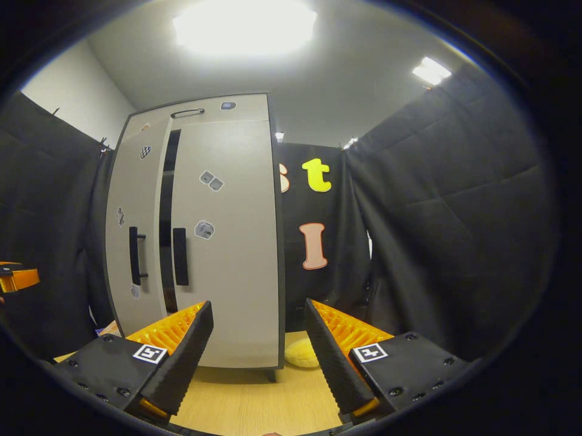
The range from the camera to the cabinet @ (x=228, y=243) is 0.384 m.
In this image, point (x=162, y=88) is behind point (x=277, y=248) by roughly 0.827 m.
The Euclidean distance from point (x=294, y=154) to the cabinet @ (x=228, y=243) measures 1.084 m.
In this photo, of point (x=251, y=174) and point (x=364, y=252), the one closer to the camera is point (x=251, y=174).
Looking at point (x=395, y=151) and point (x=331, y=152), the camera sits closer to point (x=395, y=151).
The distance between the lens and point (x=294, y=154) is 1.293 m.
